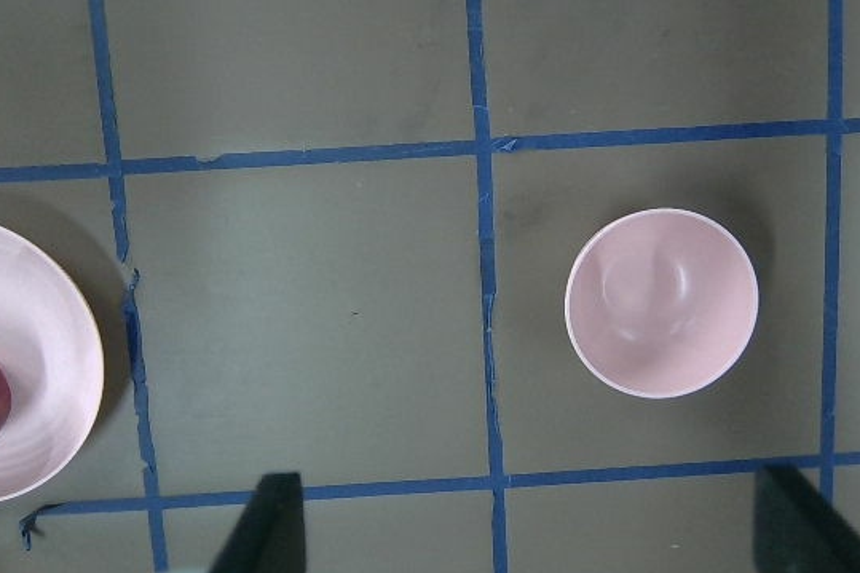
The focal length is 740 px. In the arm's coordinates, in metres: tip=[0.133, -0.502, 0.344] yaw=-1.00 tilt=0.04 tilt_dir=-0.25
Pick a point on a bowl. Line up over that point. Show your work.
Bowl: at (662, 297)
Where the gripper would land: (477, 266)
Gap right in the image ≈ 0.126 m
Gap up in the image ≈ -0.026 m
Image right, in the arm's axes = (cos(yaw), sin(yaw)) = (cos(-1.00), sin(-1.00)) = (0.540, -0.841)
Image up, in the arm's axes = (-sin(yaw), cos(yaw)) = (0.841, 0.540)
Move = gap right * image right + gap up * image up = 0.126 * (0.540, -0.841) + (-0.026) * (0.841, 0.540) = (0.046, -0.120) m
Target = tip + move = (0.133, -0.502) + (0.046, -0.120) = (0.179, -0.622) m
Length of the move = sqrt(0.046^2 + (-0.120)^2) = 0.129 m
Lined up already (within 0.02 m)? 0.129 >= 0.02, so no
